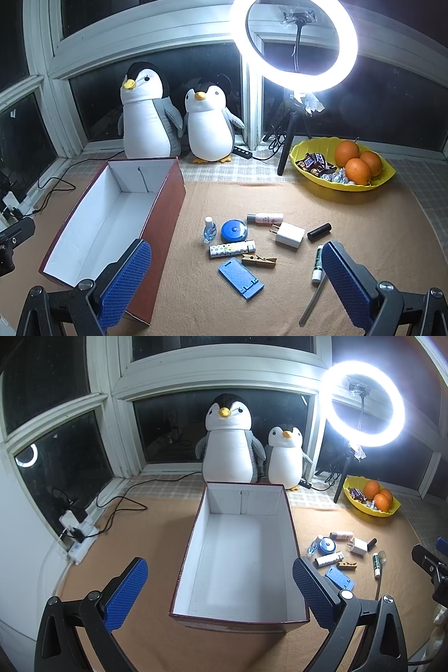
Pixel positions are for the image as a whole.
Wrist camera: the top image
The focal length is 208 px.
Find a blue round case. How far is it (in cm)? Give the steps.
Location: (233, 230)
Endpoints: (220, 231), (248, 231)
Span in the image = 248 - 220 = 28 px
Actual span ≈ 5.1 cm
Depth = focal length · actual span / span in the image = 208 · 5.1 / 28 = 37.9 cm
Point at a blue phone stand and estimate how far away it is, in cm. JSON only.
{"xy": [240, 278], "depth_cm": 31.3}
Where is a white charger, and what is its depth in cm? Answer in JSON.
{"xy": [289, 234], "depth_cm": 35.5}
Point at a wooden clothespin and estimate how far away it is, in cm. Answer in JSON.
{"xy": [259, 259], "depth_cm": 33.1}
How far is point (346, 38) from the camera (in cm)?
25.1
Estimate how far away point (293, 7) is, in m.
0.313
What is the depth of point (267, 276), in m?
0.319
